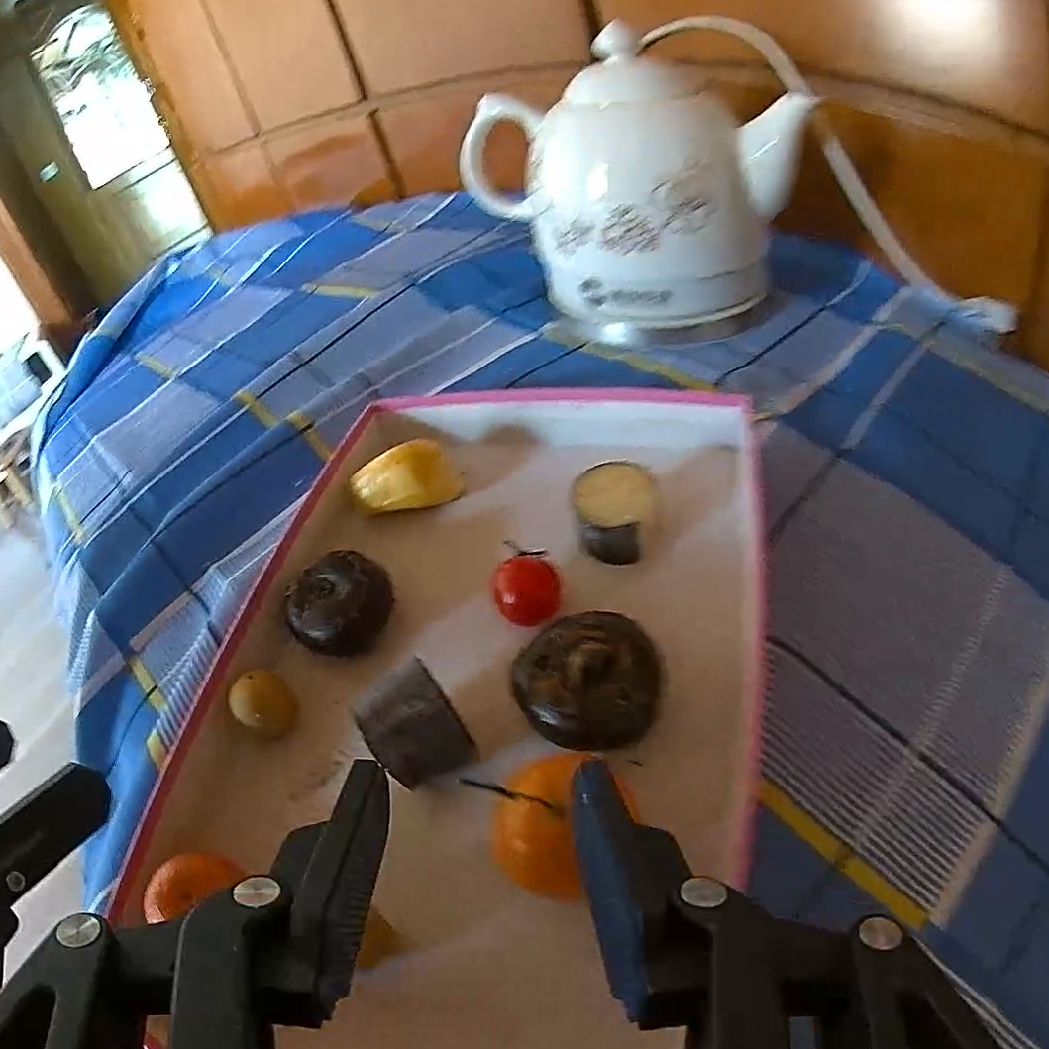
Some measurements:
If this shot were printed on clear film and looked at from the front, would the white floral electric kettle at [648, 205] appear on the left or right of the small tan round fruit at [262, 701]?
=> right
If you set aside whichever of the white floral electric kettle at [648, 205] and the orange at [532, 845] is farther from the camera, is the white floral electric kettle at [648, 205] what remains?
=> no
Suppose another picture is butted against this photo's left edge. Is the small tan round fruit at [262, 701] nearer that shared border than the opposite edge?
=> yes
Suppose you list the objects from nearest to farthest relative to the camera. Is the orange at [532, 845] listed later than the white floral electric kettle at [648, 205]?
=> no
